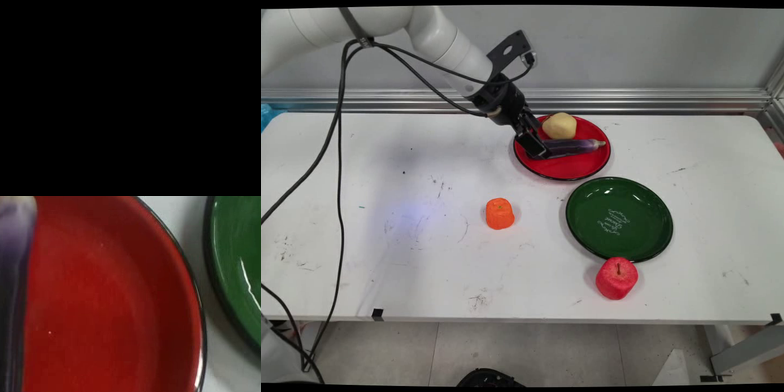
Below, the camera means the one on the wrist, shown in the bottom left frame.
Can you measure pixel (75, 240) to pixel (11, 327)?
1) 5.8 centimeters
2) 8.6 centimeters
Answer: 2) 8.6 centimeters
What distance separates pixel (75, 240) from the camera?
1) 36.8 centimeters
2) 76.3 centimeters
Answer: 1) 36.8 centimeters
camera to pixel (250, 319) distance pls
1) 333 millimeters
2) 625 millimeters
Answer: 1) 333 millimeters
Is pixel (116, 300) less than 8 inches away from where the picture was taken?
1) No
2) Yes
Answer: 1) No
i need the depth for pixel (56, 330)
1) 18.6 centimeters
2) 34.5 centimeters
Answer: 2) 34.5 centimeters
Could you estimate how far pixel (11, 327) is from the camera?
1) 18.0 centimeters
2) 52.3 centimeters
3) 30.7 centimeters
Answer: 3) 30.7 centimeters
